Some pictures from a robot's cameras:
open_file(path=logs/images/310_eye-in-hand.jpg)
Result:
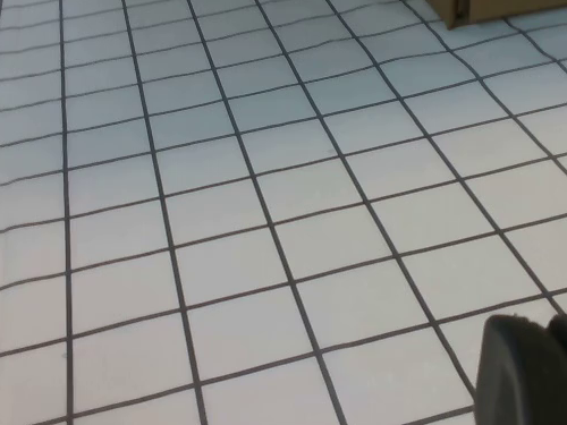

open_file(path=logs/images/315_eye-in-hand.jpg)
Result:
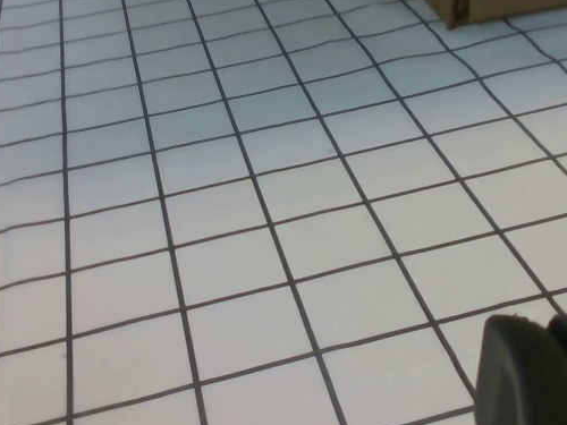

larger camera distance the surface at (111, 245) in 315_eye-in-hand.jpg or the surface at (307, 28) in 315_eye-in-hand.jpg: The surface at (307, 28) in 315_eye-in-hand.jpg
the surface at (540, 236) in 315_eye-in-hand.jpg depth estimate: 31cm
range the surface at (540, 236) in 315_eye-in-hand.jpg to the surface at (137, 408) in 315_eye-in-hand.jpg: 19cm
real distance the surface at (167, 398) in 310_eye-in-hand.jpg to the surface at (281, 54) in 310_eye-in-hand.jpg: 26cm
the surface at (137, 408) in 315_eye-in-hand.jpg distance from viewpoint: 27cm
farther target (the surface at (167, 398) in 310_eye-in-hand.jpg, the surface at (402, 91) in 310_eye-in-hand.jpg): The surface at (402, 91) in 310_eye-in-hand.jpg
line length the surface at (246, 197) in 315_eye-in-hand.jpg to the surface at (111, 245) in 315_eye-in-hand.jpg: 7cm
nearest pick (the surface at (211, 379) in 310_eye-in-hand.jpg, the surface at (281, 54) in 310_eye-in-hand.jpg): The surface at (211, 379) in 310_eye-in-hand.jpg
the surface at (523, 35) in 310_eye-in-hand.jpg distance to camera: 44cm
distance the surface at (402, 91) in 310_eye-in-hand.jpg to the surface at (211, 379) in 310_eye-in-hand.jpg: 22cm
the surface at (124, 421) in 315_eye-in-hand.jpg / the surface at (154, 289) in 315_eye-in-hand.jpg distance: 7cm
